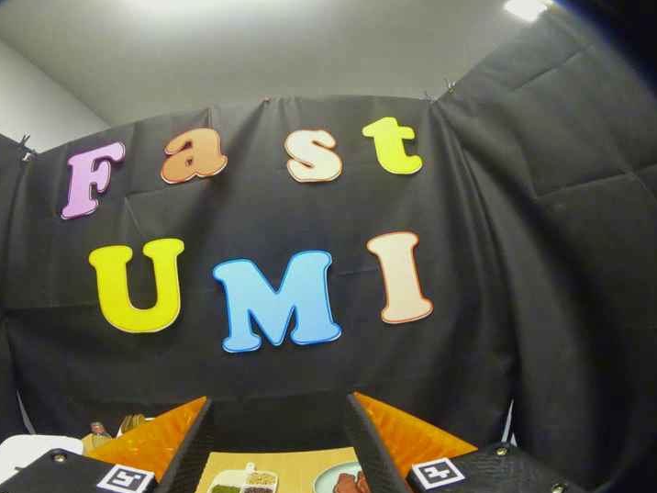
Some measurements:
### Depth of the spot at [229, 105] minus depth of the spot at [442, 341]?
Looks like 0.178 m.

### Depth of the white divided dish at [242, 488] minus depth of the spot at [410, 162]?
Looks like -0.624 m.

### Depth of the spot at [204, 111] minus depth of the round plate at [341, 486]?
Looks like 0.544 m.

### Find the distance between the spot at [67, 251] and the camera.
Maybe 0.724 m.

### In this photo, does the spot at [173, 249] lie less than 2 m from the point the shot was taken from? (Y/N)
Y

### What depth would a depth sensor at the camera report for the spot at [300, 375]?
Approximately 0.758 m.

